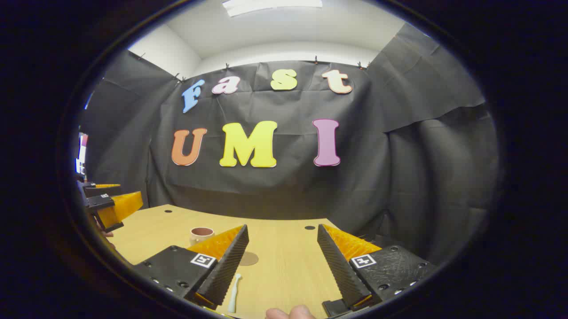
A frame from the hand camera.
The surface at (200, 215) further away than the surface at (171, 158)? Write 1 for yes and 0 for no. 0
How much distance separates the camera from the surface at (350, 106)? Roughly is fine. 772 mm
At what distance from the camera does the surface at (165, 164) appear? Roughly is fine. 852 mm
Say whether the surface at (169, 188) is located less than 1500 mm from the camera that shot this. Write 1 for yes and 0 for no. 1
The surface at (313, 137) is how far from the camera? Roughly is fine. 784 mm
Could you work out the distance between the surface at (169, 188) and the surface at (165, 164)? Roughly is fine. 230 mm
Distance of the surface at (381, 114) from the lens? Roughly is fine. 724 mm
